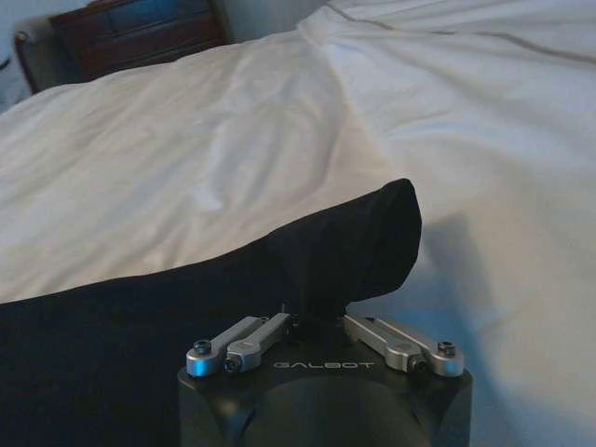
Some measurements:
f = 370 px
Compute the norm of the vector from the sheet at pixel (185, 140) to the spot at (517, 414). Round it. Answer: 59 centimetres
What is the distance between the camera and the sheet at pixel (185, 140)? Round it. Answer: 62 centimetres
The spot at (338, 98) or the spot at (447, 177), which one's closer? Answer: The spot at (447, 177)
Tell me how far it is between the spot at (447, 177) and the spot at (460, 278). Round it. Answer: 9 centimetres
